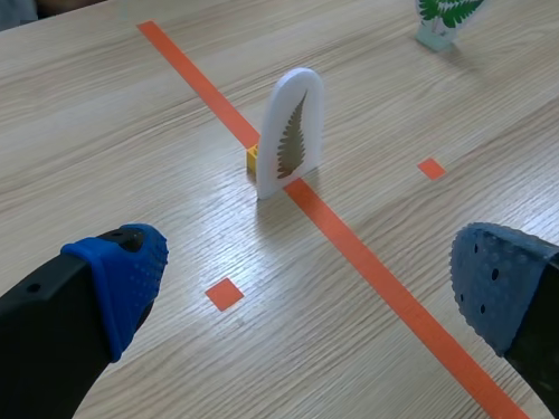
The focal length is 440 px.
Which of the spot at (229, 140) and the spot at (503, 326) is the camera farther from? the spot at (229, 140)
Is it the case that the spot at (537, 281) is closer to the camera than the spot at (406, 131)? yes
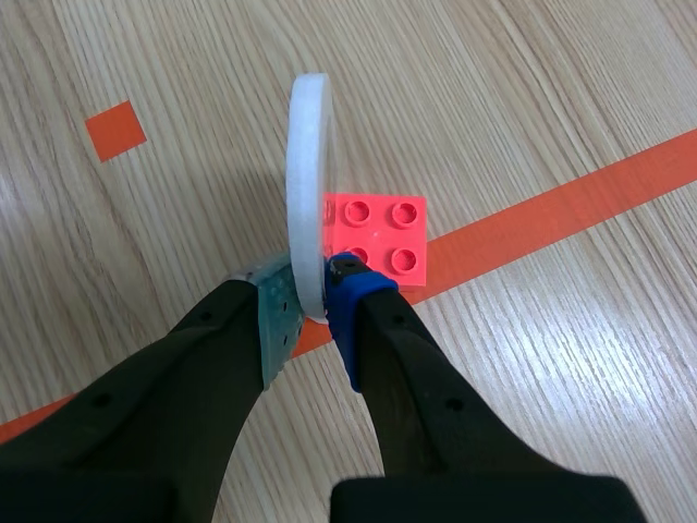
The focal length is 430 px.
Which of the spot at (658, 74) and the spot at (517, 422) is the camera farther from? the spot at (658, 74)
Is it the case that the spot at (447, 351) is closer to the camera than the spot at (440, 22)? yes
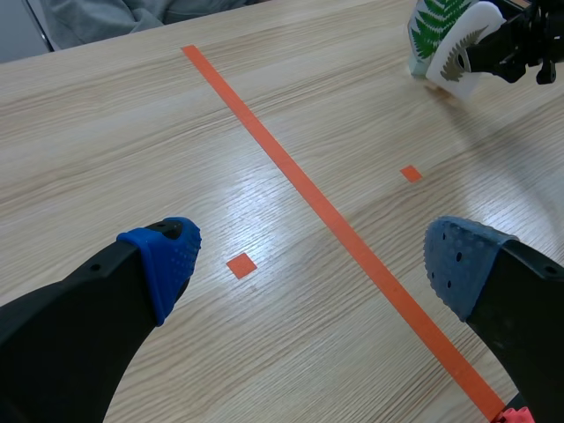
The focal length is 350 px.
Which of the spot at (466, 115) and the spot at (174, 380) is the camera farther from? the spot at (466, 115)
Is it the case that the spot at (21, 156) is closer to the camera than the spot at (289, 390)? no
